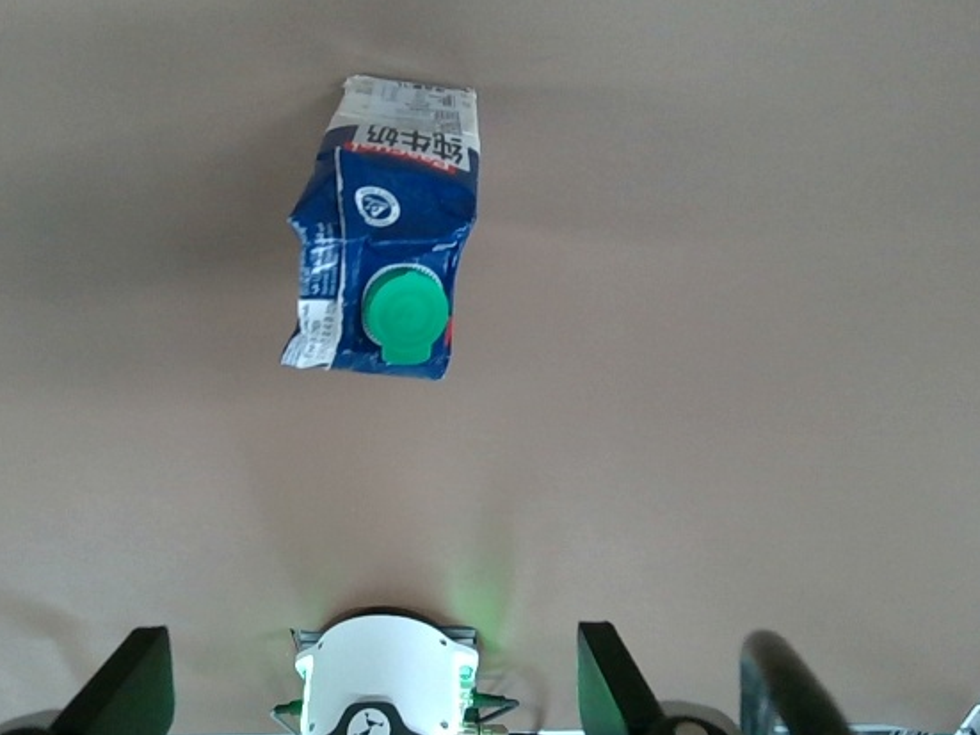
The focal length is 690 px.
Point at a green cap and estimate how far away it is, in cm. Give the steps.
Location: (406, 310)
Opposite edges: (405, 266), (405, 363)
Apparent size = 363 − 266 = 97 px
Real size ≈ 3.7 cm
Depth = focal length × real size / apparent size = 690 × 3.7 / 97 = 26.3 cm
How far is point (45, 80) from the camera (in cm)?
40.3
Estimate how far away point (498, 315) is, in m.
0.486
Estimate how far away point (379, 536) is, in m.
0.620
